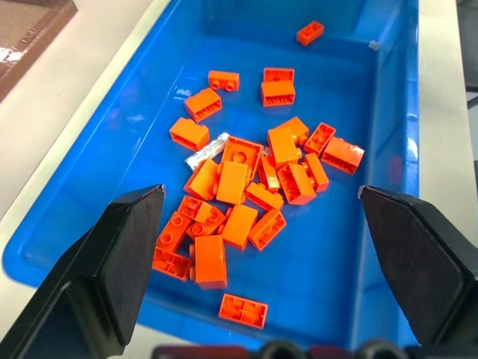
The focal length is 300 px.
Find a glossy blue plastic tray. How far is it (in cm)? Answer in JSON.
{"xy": [317, 277], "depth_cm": 21.0}
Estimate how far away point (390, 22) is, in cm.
30.1
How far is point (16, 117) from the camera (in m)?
0.293
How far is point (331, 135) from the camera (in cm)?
25.1
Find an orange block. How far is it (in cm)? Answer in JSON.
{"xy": [205, 104], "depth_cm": 27.5}
